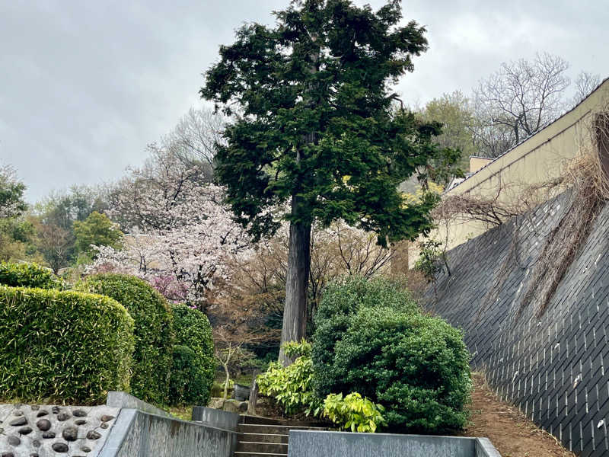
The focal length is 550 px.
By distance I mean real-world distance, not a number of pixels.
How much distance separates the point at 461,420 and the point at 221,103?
8.85 meters

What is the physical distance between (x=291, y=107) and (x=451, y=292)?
6.60 m

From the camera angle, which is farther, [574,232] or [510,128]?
[510,128]

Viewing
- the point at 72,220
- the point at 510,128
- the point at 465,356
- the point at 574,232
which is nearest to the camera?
the point at 465,356

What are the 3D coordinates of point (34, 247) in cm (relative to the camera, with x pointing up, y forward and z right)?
(-106, 3142, -1540)

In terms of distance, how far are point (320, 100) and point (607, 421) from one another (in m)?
8.49

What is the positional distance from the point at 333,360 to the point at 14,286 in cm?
420

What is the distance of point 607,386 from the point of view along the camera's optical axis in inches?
223

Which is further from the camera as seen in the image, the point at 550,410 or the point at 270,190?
the point at 270,190

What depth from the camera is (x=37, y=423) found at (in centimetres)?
483

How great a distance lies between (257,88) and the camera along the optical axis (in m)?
12.4

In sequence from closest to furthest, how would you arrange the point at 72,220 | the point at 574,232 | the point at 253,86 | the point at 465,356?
1. the point at 465,356
2. the point at 574,232
3. the point at 253,86
4. the point at 72,220

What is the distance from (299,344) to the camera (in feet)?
35.1

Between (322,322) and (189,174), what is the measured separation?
54.1ft

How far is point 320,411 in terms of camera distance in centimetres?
892

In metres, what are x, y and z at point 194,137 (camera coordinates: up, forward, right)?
(5.38, 32.56, -6.50)

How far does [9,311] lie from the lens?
507 centimetres

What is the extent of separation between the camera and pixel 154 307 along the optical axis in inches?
296

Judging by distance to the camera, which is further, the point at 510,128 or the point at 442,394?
the point at 510,128

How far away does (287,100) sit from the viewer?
1208cm

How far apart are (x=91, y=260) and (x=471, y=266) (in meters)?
20.4

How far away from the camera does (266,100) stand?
1210 cm

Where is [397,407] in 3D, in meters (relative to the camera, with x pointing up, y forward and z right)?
(-2.18, 6.70, 1.14)
